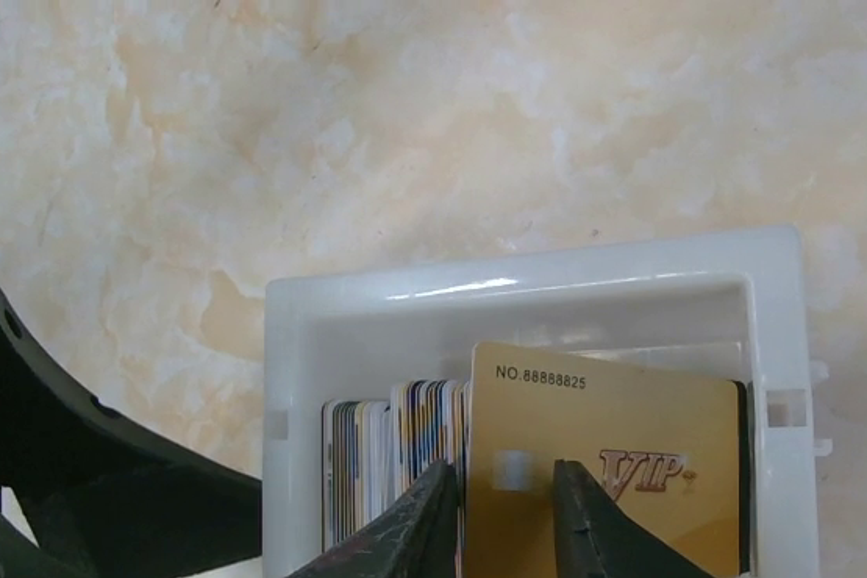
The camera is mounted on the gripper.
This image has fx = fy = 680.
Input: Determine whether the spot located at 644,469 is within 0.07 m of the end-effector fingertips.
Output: yes
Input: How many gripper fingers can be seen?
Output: Two gripper fingers can be seen.
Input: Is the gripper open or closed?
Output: The gripper is open, with a gap between its two fingertips.
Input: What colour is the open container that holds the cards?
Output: The container is white.
